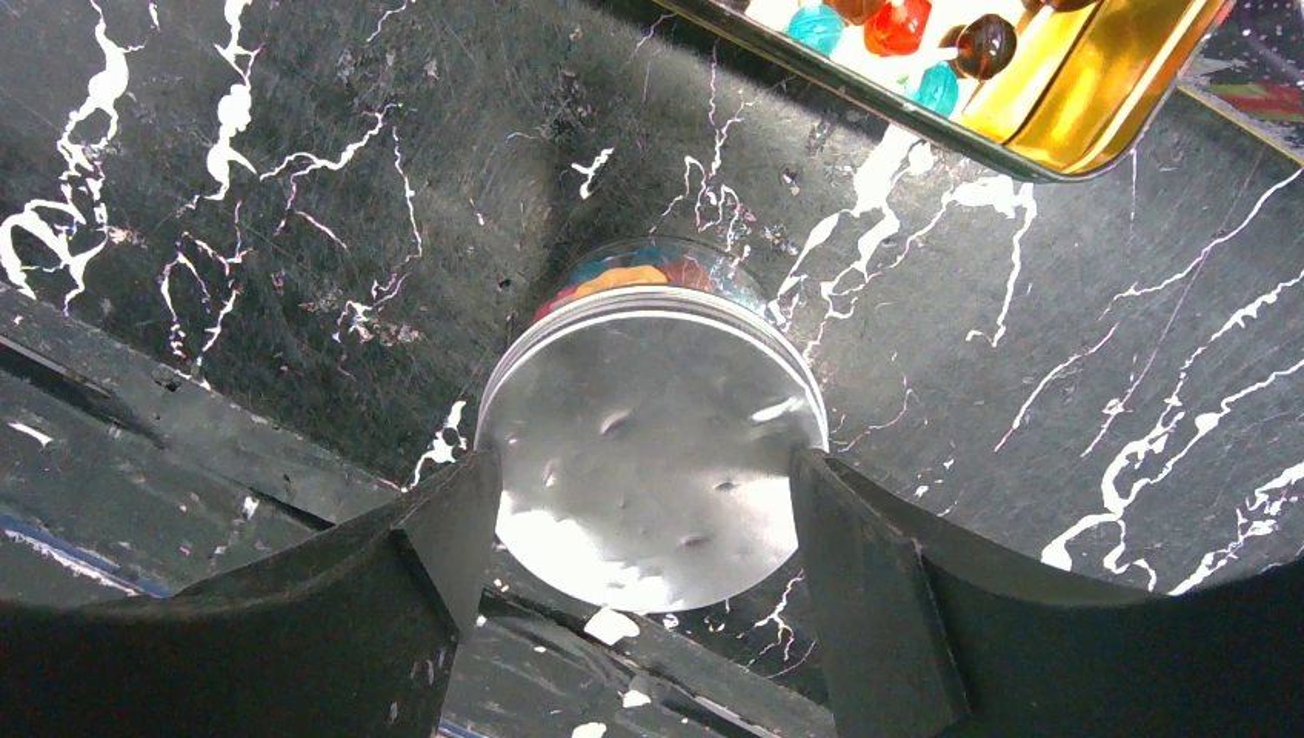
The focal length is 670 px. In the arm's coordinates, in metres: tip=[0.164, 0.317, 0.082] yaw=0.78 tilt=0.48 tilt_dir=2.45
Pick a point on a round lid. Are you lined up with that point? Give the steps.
Round lid: at (654, 406)
Spot straight below the gripper: (645, 456)
Offset right in the image ≈ 0.002 m
Offset up in the image ≈ 0.012 m
Image right, in the arm's axes = (cos(yaw), sin(yaw)) = (cos(0.78), sin(0.78)) = (0.711, 0.703)
Image up, in the arm's axes = (-sin(yaw), cos(yaw)) = (-0.703, 0.711)
Move = offset right × image right + offset up × image up = 0.002 × (0.711, 0.703) + 0.012 × (-0.703, 0.711) = (-0.007, 0.010) m
Goal = tip + move = (0.164, 0.317) + (-0.007, 0.010) = (0.157, 0.327) m
Distance to move = √((-0.007)² + 0.010²) = 0.012 m
Lined up (within 0.02 m)? 0.012 < 0.02, so yes
